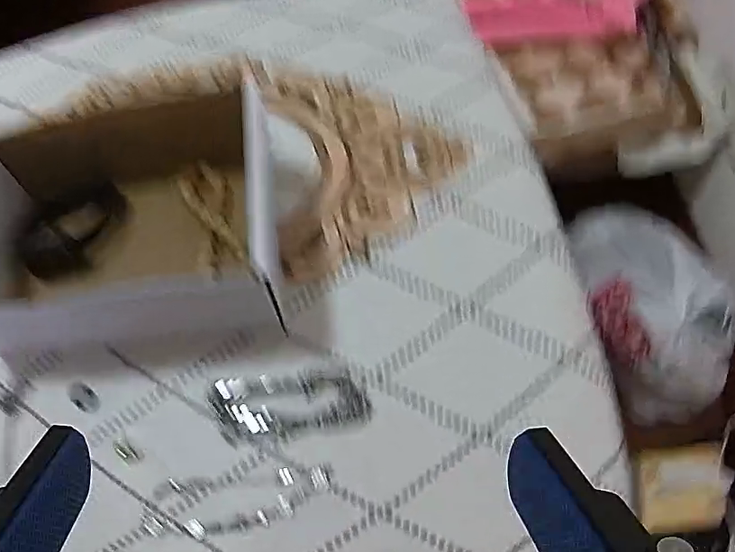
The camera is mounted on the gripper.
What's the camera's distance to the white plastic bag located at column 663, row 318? 52.9 cm.
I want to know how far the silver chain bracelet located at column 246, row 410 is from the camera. 28.0 cm.
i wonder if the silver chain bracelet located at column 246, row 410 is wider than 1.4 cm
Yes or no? Yes.
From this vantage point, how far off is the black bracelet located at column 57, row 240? 30.6 cm.
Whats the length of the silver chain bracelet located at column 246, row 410 8.0 cm.
